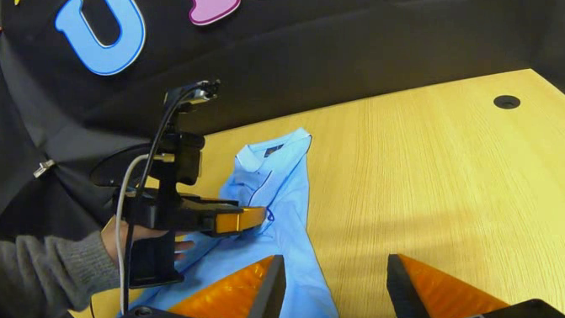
How far does the spot at pixel (433, 160) lie from the point of view of this shot (centimetres)? 33.2
How far does the spot at pixel (363, 60) lie from the point of view of this shot (centimetres)? 50.2
How far does the spot at pixel (205, 0) lie from the point of view of this shot (centimetres)? 43.0
How far does the spot at pixel (336, 32) lie from the point of view of this shot (centimetres)? 45.9
How far does the spot at pixel (352, 238) lie from the point of view of this shot (centimetres)? 29.6
How far does the spot at pixel (237, 240) lie from the point of view of this shot (centimetres)? 38.2
